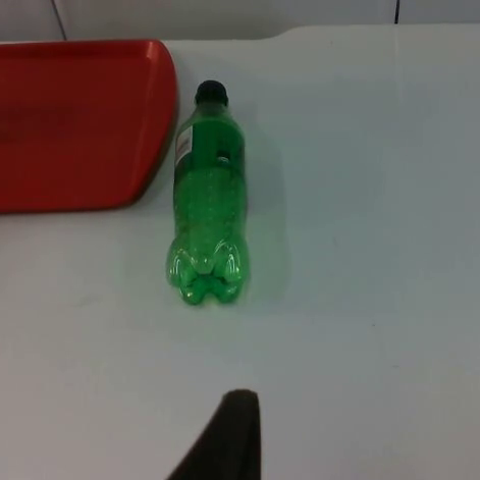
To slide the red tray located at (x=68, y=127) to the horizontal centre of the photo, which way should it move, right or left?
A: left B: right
B
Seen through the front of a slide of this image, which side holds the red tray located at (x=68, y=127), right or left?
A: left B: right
A
